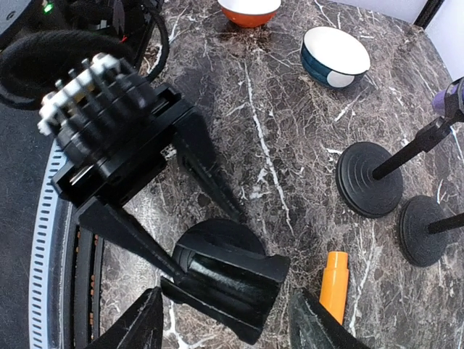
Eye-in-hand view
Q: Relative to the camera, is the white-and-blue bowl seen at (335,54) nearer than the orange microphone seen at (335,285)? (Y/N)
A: N.
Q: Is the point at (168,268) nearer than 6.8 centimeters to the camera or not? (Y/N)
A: N.
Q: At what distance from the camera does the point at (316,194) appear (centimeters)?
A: Its depth is about 31.3 centimeters.
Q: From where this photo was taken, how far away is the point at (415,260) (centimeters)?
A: I'd estimate 26.6 centimeters.
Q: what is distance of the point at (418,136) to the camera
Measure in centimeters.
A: About 19.8 centimeters from the camera.
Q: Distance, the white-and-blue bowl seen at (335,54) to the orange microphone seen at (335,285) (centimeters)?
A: Straight line: 33.1 centimeters.
